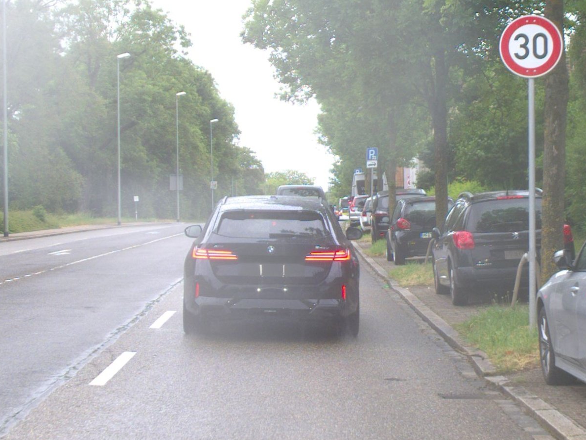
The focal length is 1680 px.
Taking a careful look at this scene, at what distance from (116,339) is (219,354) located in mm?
1377

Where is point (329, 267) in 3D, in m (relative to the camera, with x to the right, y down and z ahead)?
(0.36, 0.48, 16.90)

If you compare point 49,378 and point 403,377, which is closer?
point 49,378

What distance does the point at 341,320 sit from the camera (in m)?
17.0

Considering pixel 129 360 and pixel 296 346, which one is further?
pixel 296 346

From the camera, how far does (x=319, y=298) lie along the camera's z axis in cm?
1686

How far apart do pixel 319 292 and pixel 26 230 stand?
59090mm

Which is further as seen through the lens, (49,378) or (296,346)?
(296,346)

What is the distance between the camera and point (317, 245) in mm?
16801

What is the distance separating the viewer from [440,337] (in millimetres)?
18312

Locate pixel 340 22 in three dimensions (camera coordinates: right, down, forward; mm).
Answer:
(851, -3463, 29623)

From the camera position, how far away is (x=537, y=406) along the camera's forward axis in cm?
1233

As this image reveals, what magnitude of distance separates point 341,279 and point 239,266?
40.9 inches

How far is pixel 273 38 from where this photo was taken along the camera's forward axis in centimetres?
4311

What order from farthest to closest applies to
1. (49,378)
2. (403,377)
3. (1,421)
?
(403,377), (49,378), (1,421)

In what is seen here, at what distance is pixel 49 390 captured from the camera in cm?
1269

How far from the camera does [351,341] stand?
665 inches

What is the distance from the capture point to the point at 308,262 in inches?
666

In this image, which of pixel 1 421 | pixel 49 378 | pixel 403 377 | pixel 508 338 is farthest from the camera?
pixel 508 338

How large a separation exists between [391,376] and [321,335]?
399cm

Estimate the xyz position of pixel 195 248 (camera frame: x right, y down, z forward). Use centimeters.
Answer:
(-98, 28, 1686)

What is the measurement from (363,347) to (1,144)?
53.5 meters

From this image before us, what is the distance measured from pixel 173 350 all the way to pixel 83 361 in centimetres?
177
